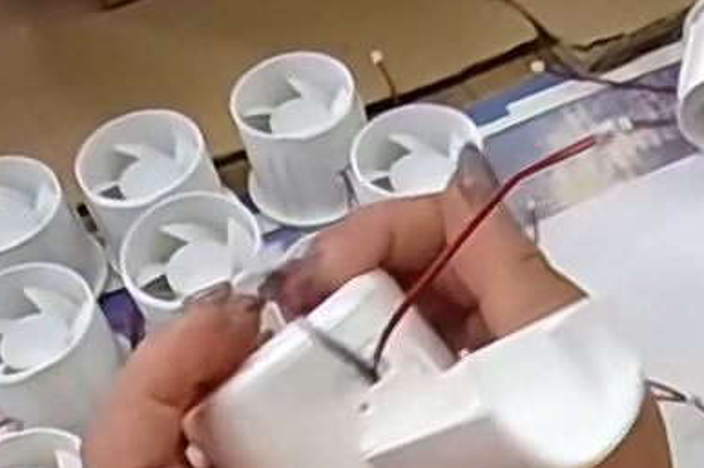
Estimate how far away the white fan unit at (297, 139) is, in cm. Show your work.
Edges: (298, 50), (297, 227)
Real size ≈ 7.4 cm
Size in pixels = √((298 - 297)² + (227 - 50)²) = 177 px
Focal length ≈ 1100 px
Depth = focal length × real size / size in pixels = 1100 × 7.4 / 177 = 46.0 cm
